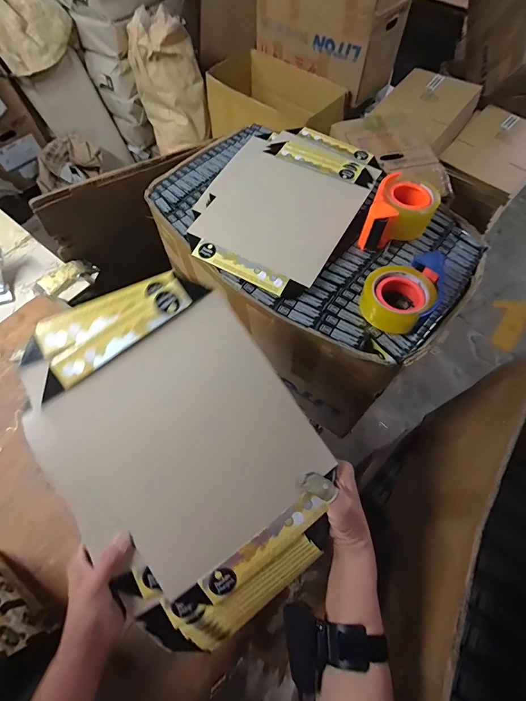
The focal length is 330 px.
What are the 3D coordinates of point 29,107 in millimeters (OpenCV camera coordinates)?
(-1241, -1296, 1760)

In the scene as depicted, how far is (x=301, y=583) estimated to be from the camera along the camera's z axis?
1.699 feet

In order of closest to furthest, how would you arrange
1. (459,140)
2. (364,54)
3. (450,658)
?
(450,658)
(364,54)
(459,140)

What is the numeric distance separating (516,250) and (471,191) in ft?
2.978

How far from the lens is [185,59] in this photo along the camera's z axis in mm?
1662

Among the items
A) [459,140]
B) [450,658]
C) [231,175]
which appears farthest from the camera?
[459,140]

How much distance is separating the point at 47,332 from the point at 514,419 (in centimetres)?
61.7

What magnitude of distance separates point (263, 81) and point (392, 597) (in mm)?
2311

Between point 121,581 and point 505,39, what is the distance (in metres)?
2.747

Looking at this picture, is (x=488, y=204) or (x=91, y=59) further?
(x=91, y=59)

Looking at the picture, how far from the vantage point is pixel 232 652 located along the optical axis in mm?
476

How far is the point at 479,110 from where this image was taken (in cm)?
175.9

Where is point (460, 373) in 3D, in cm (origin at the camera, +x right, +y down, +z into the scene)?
(103.0, 12.3, 172.4)

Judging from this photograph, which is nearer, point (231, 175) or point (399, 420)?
point (231, 175)

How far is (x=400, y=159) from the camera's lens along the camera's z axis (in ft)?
4.160

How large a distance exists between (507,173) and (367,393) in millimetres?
1601

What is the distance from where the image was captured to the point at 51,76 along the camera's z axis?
5.726 ft

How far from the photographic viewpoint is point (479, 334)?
1.760 m

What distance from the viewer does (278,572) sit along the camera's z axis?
39.6 centimetres

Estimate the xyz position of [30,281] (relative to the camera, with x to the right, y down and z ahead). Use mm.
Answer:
(-564, -167, 803)

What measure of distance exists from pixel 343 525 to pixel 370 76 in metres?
1.998

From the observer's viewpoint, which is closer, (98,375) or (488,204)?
(98,375)

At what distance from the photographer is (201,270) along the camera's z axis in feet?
2.176
